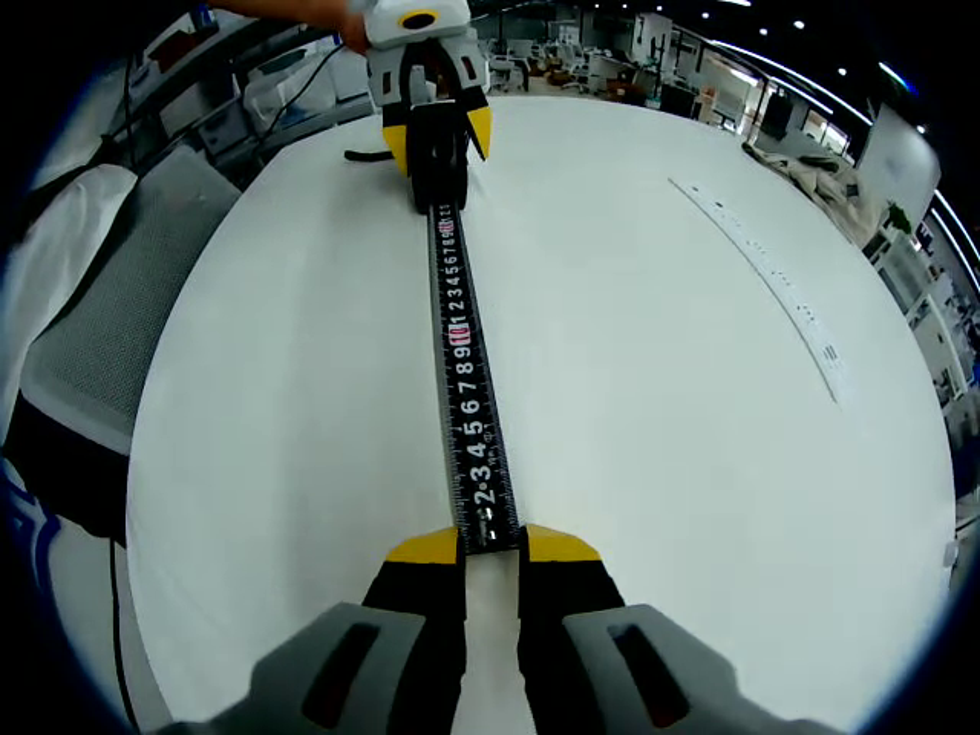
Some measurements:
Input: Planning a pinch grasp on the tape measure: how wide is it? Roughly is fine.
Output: 2 centimeters wide.
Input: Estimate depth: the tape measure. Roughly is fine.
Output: Roughly 12 centimeters.
